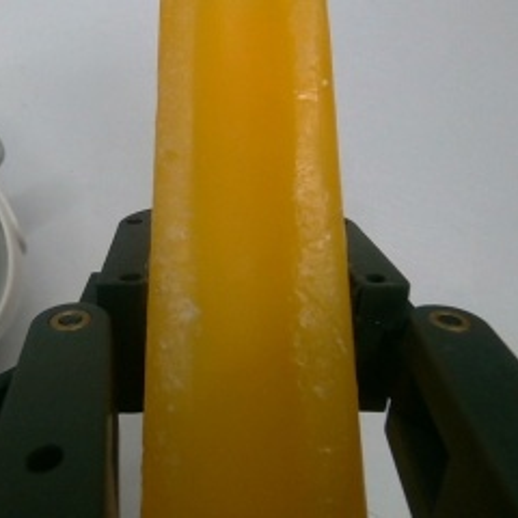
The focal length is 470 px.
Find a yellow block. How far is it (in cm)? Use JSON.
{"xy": [251, 456], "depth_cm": 6.6}
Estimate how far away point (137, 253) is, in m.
0.094
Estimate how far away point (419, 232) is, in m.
0.238
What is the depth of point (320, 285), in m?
0.073
